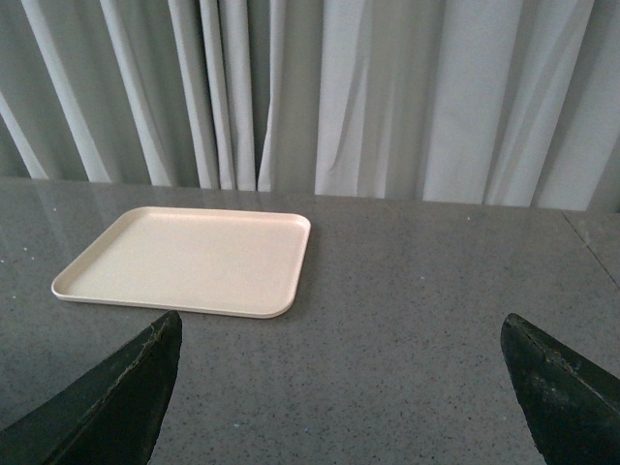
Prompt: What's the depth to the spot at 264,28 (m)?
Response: 0.56 metres

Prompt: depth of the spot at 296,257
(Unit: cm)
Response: 54 centimetres

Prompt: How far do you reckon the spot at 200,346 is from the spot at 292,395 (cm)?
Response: 11 centimetres

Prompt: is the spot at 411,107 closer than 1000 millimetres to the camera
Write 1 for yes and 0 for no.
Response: 1

